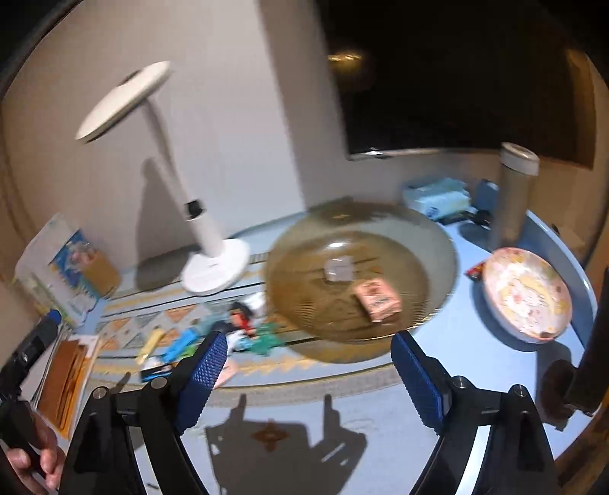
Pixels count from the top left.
Find the real distance, not the image one, between pixel x=370, y=173 and pixel x=211, y=198. (Unit: centimetres)
A string stretched from pixel x=370, y=173 to pixel x=211, y=198 would measure 35cm.

Find the real distance, not the image one, between pixel x=198, y=167 and pixel x=254, y=79. (Unit: centimetres)
A string stretched from pixel x=198, y=167 to pixel x=254, y=79 would measure 21cm.

Find the real distance, not the image one, between pixel x=502, y=323 and pixel x=157, y=313. (Unit: centimetres)
A string stretched from pixel x=502, y=323 to pixel x=157, y=313 would measure 61cm.

Could you estimate how far pixel x=198, y=167 is from the camera, in centimetres?
Pixel x=198, y=167 has a depth from the camera of 42cm.

camera to pixel x=284, y=445 longer than camera to pixel x=254, y=79? True or false?
False.

Camera distance of pixel x=211, y=198, in centimetres?
From the lens, pixel x=211, y=198 is about 47cm away.

